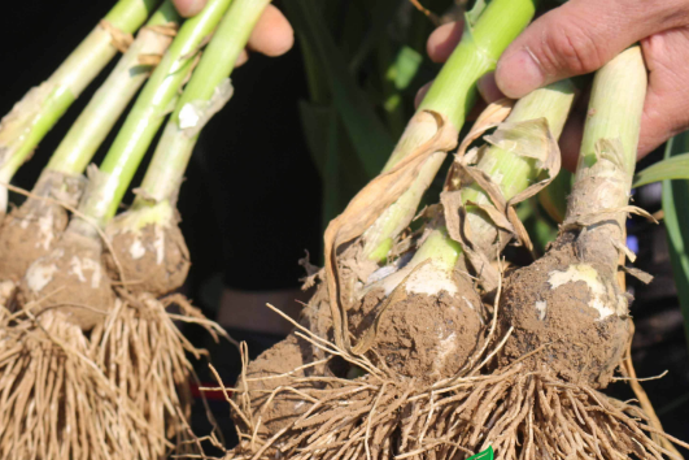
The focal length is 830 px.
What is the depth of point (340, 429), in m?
0.275
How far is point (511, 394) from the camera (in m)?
0.270
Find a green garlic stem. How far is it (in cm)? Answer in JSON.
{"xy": [614, 170], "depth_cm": 30.4}
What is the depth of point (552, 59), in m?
0.326
